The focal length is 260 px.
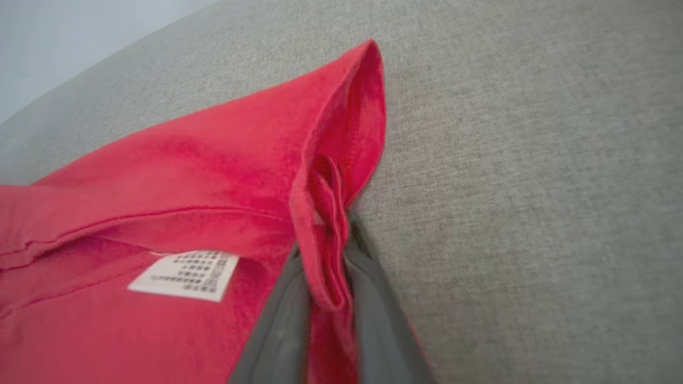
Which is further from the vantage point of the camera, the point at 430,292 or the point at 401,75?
the point at 401,75

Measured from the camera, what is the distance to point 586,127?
8.9 centimetres

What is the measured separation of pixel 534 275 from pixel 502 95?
0.231 feet

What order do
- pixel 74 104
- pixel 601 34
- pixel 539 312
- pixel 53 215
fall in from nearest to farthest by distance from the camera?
pixel 539 312
pixel 601 34
pixel 53 215
pixel 74 104

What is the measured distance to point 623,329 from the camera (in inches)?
2.67

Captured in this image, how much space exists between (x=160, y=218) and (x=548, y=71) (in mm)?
175

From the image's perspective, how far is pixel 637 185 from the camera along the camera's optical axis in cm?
7.8

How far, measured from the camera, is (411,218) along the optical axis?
0.095 m

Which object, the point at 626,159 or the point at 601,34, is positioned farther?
the point at 601,34

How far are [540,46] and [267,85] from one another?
5.30 inches

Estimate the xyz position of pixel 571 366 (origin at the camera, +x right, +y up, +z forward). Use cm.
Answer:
(6.3, -4.2, 6.9)

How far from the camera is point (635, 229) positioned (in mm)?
74

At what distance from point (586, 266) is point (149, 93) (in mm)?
275

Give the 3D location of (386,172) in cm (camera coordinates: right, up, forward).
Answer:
(1.7, 1.6, 10.5)

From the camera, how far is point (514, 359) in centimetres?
7.3

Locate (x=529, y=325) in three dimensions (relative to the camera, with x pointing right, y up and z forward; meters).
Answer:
(0.054, -0.033, 0.075)

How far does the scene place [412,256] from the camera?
91 millimetres

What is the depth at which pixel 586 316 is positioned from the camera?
71 mm

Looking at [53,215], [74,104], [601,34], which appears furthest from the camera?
[74,104]

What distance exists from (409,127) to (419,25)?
0.220ft

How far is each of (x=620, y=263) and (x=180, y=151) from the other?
0.183 m

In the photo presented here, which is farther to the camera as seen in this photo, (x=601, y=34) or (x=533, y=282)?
(x=601, y=34)

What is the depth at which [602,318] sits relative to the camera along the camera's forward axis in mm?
70
